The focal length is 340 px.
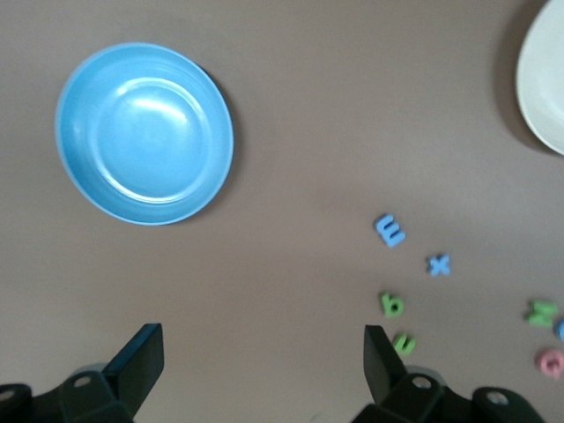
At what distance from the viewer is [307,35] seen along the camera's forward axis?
377 mm

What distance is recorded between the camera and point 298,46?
14.96 inches

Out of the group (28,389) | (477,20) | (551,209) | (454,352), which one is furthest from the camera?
(454,352)

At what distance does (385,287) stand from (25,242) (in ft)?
1.534

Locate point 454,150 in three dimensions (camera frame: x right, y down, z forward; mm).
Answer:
(202, -78, 405)

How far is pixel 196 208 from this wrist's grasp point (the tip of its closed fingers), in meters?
0.259

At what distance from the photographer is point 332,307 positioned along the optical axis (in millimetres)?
450

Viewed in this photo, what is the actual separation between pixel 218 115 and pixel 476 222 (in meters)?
0.338

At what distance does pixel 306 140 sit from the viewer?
40.3cm

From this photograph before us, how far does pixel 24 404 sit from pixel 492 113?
46.8 centimetres

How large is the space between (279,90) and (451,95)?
7.80 inches

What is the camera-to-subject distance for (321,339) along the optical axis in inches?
18.13

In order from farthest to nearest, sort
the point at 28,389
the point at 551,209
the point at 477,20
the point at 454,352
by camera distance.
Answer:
the point at 454,352, the point at 551,209, the point at 477,20, the point at 28,389

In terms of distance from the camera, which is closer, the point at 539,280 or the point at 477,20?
the point at 477,20

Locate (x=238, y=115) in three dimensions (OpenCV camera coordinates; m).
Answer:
(-0.054, -0.117, 0.397)

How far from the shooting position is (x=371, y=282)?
0.443 metres

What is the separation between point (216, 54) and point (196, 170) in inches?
5.23

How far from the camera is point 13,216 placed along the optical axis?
1.397ft

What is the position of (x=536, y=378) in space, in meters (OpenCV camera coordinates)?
(0.349, 0.227, 0.471)

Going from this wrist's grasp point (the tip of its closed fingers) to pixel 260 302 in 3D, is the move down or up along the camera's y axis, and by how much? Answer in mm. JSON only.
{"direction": "down", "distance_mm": 53}

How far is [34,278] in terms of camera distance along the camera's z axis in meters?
0.444

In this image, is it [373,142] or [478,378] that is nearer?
[373,142]

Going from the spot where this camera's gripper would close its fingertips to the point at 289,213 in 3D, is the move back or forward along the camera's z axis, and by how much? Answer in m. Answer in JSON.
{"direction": "forward", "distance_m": 0.259}

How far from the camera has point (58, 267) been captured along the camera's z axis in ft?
1.444

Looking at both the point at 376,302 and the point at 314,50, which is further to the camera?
the point at 376,302

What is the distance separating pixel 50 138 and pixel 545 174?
1.959 ft

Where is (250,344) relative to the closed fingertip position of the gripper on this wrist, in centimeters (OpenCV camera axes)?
(-3.6, 11.3, 29.8)
